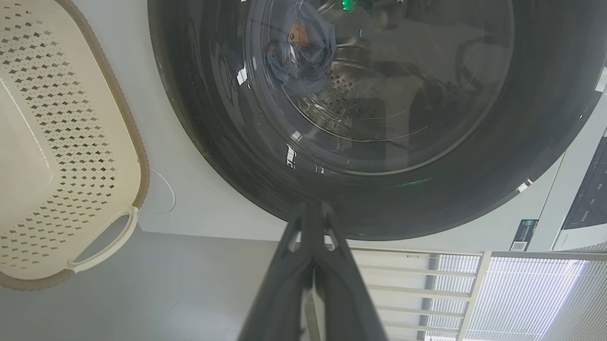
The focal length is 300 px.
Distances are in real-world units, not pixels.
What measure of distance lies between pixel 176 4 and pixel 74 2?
0.521 ft

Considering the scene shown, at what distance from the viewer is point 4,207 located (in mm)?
394

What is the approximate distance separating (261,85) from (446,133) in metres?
0.23

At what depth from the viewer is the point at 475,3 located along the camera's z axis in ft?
0.92

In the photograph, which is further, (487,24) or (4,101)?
(4,101)

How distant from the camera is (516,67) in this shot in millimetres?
286

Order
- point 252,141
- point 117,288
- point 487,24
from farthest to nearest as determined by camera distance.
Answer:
1. point 117,288
2. point 252,141
3. point 487,24

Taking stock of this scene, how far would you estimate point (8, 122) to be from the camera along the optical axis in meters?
0.39

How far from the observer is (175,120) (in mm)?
426

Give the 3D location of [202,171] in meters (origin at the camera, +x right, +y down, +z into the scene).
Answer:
(-0.151, 0.002, 0.468)

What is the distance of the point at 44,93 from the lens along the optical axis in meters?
0.40

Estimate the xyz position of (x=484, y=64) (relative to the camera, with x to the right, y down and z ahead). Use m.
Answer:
(0.192, -0.113, 0.303)

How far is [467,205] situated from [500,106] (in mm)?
127

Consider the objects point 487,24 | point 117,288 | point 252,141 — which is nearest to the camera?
point 487,24

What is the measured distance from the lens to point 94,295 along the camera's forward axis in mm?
516

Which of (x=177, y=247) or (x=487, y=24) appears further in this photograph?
(x=177, y=247)

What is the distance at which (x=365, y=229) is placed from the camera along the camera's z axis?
41.9cm

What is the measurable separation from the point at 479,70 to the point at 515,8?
0.07 metres

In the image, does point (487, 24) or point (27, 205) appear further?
point (27, 205)

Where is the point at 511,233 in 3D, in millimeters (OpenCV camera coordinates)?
(300, 92, 418)

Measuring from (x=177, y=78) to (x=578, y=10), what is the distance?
0.40 m

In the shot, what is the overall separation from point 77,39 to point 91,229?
0.759 feet

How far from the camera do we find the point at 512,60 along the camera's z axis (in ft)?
0.94
